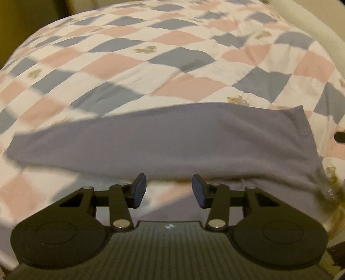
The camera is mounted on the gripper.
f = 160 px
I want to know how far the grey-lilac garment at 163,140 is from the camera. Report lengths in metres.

~0.335m

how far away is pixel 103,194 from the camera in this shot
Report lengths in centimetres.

~8.8cm

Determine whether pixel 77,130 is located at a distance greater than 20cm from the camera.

Yes

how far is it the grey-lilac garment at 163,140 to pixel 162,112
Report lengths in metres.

~0.074m

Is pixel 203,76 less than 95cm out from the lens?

Yes

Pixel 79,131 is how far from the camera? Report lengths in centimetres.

~34.8cm

